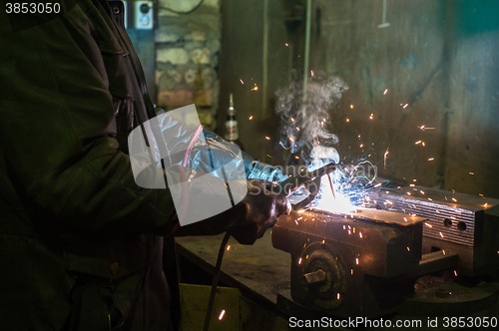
Can you tell how far the welding torch is from the camera (centimetres)? Round it.
Looks like 107 cm.

